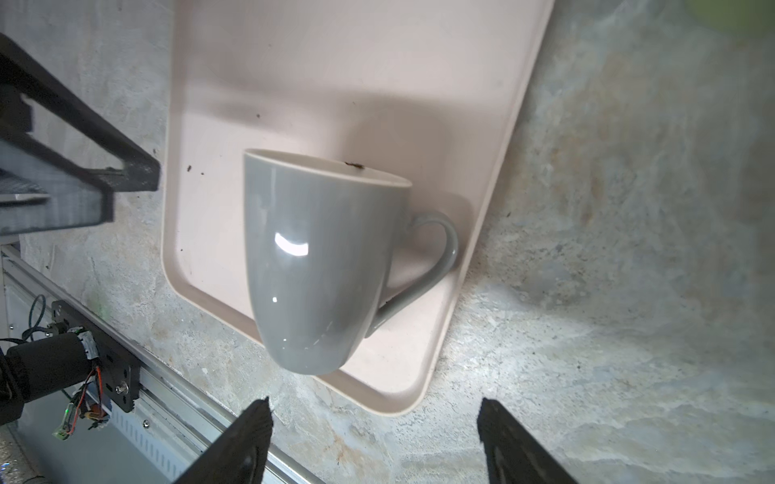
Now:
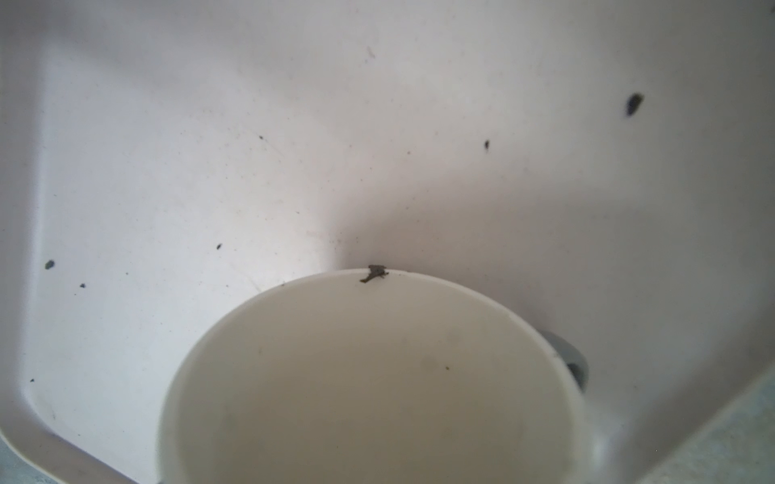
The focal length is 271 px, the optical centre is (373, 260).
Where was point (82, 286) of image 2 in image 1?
[202, 174]
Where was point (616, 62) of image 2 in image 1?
out of view
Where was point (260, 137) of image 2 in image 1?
[268, 44]
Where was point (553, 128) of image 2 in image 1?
out of view
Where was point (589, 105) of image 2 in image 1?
out of view
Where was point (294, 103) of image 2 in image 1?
[280, 18]
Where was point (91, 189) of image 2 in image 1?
[204, 113]
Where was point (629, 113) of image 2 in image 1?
out of view
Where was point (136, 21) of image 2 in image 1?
[218, 20]
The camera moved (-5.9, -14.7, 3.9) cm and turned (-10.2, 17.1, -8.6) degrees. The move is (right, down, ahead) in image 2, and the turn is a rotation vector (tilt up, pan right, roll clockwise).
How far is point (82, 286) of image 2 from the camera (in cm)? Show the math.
Same point in image 1: (202, 174)
Lens distortion: small
With the camera's turn undone = (202, 174) rotated by (10.2, -17.1, 8.6) degrees = (56, 35)
Disparity in y = 35 - 286 = -251 px
Pixels from centre = 35 - 260 = -225 px
Depth = (focal length * move down - pixels from centre * move ahead) / disparity = (271 * (-14.7) - (-225) * 3.9) / (-251) = (-3983.7 - (-877.5)) / (-251) = -3106.2 / (-251) = 12.4 cm
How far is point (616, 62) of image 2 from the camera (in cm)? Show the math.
Same point in image 1: out of view, so can't triangulate
Depth ≈ 7.8 cm
